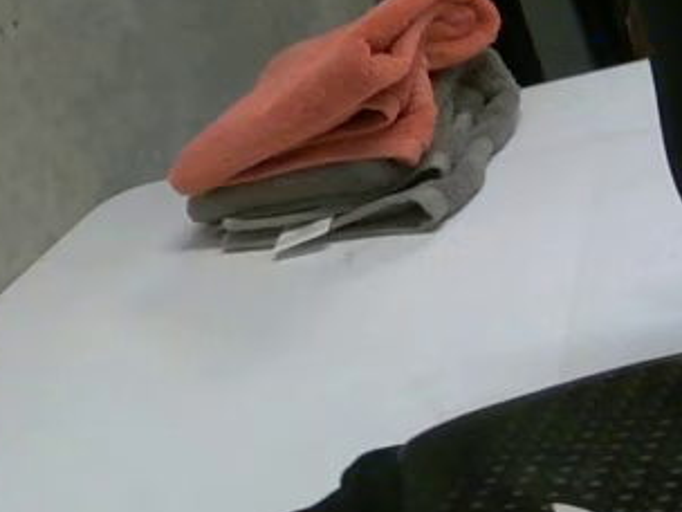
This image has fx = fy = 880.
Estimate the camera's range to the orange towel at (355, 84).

54.7 centimeters

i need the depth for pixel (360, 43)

53.4 centimeters

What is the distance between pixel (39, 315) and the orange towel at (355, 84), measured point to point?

34.7 centimeters

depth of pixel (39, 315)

71.7 centimeters

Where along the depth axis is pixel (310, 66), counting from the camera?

57.4 centimeters

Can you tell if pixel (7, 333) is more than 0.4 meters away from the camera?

yes

